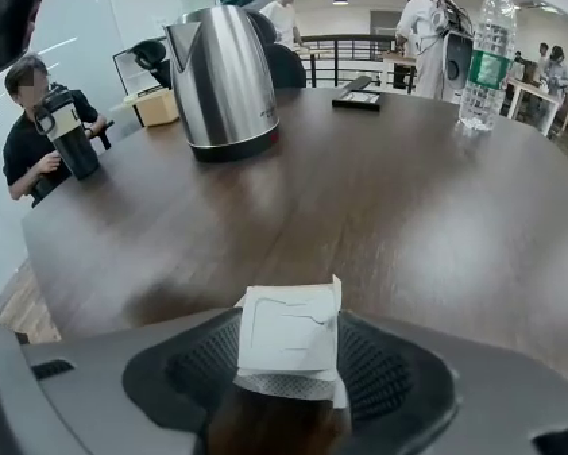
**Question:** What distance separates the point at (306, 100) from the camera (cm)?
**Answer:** roughly 48.0 cm

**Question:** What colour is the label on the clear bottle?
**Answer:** The label is green.

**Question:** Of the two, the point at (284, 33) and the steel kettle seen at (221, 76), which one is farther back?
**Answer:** the point at (284, 33)

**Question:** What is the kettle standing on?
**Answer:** It is standing on a dark brown table.

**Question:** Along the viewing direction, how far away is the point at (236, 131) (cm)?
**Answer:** roughly 25.6 cm

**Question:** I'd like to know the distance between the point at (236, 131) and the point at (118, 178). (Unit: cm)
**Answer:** roughly 25.2 cm

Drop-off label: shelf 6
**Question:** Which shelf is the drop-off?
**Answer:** The drop-off is shelf 6.

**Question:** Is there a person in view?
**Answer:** Yes, there is.

